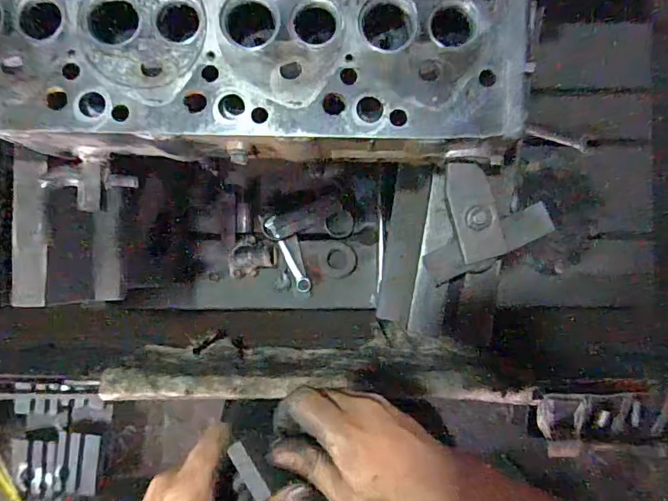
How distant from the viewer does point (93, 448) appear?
138.3cm

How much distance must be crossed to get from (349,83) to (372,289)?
49.5 centimetres

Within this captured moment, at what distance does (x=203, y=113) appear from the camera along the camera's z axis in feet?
1.110

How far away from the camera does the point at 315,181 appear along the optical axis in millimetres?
778

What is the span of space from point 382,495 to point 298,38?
12.43 inches

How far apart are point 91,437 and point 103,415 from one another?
0.081 m

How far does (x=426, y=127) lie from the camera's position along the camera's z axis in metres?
0.330

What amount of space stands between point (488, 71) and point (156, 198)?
0.593 metres

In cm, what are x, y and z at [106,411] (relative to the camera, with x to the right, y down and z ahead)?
(-67.4, 48.0, 137.2)

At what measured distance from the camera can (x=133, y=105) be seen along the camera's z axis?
340 mm

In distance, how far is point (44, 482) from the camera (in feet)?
4.476

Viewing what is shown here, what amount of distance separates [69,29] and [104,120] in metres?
0.072

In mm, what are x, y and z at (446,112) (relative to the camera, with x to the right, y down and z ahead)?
(82, -99, 328)

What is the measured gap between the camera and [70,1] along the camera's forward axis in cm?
34.6

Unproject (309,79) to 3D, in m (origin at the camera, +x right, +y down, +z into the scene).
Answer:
(-0.017, -0.125, 0.337)

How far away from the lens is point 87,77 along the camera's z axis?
34.3cm

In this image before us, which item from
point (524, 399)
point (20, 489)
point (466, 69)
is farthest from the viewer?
point (20, 489)

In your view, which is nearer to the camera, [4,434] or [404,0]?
[404,0]

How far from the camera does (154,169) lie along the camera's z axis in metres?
0.753

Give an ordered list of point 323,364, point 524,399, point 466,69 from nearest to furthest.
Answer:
point 466,69 → point 524,399 → point 323,364

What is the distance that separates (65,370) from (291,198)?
0.449 m

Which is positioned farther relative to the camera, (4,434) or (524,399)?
(4,434)
